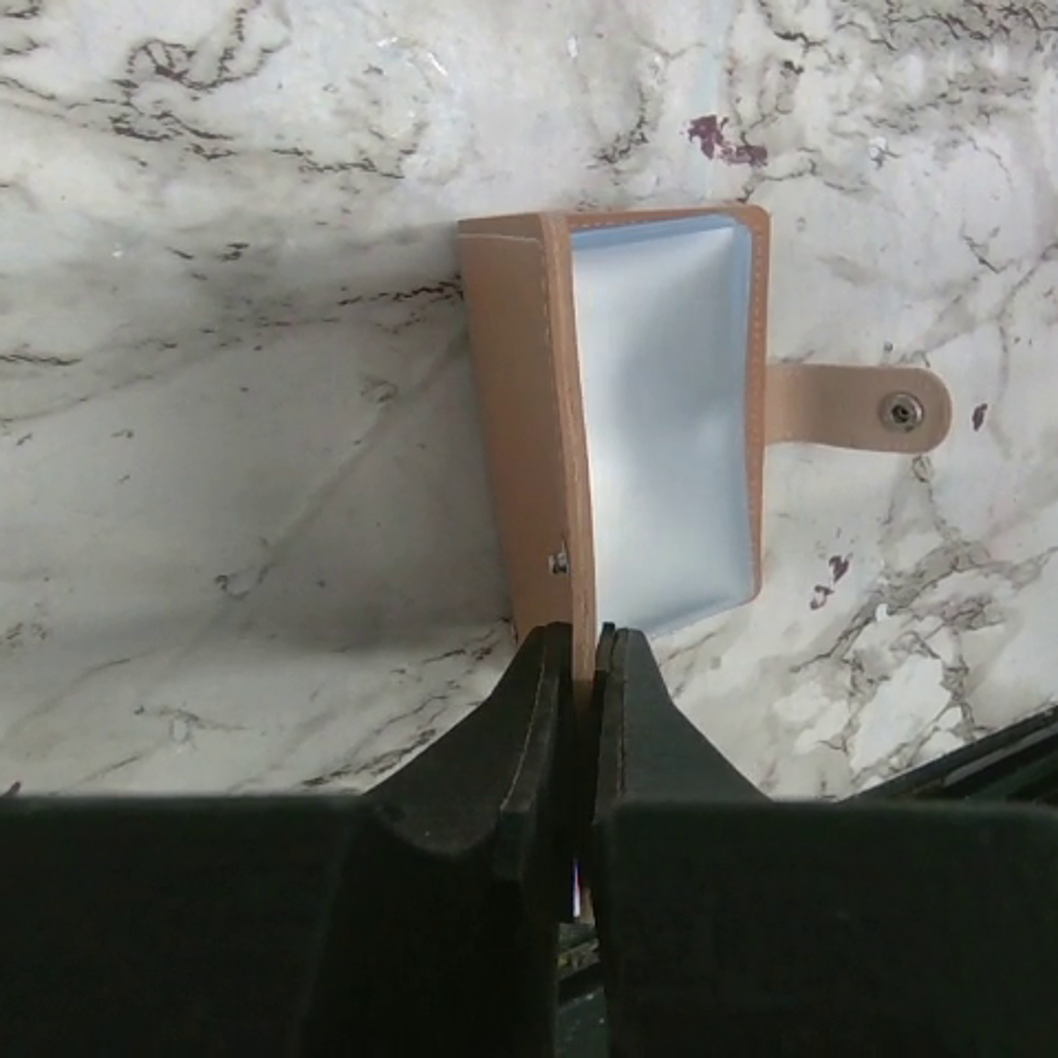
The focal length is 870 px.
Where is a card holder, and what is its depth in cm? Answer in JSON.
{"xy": [631, 397], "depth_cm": 19.5}
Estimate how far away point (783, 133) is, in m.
0.213
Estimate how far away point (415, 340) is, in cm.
17.2
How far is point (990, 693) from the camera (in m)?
0.363
